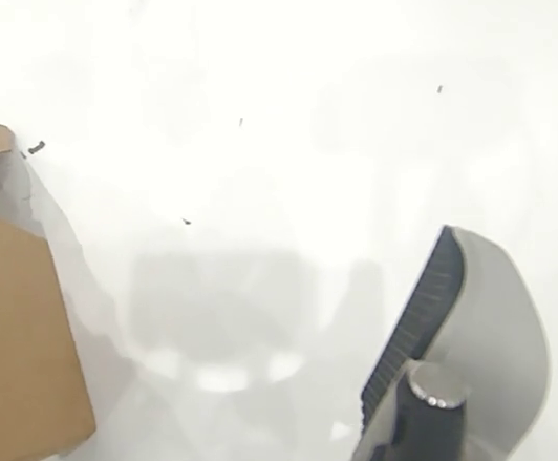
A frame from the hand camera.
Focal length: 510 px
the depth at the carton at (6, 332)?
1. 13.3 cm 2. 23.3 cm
1
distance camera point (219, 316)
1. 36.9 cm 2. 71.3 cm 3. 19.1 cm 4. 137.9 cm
3
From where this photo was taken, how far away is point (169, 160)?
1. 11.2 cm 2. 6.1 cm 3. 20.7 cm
3
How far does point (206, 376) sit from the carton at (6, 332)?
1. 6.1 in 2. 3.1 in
2
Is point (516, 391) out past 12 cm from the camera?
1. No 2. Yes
1
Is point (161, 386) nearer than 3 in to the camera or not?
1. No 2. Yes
1
